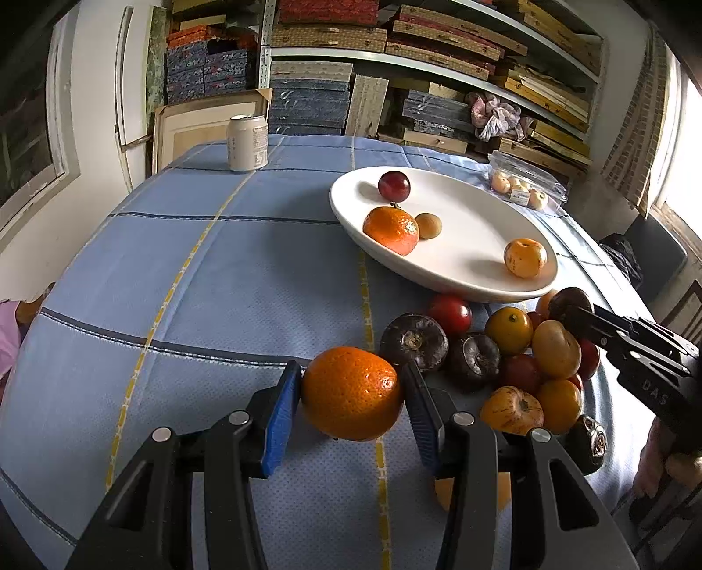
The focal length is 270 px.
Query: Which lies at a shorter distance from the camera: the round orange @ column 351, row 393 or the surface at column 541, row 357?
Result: round orange @ column 351, row 393
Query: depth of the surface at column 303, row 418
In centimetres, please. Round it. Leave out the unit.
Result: 14
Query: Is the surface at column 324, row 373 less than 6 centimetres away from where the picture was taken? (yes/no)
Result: no
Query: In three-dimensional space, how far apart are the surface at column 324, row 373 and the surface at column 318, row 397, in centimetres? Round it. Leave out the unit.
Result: 1
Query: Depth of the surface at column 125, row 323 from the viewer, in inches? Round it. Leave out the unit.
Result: 6
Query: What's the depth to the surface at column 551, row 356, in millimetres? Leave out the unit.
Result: 139
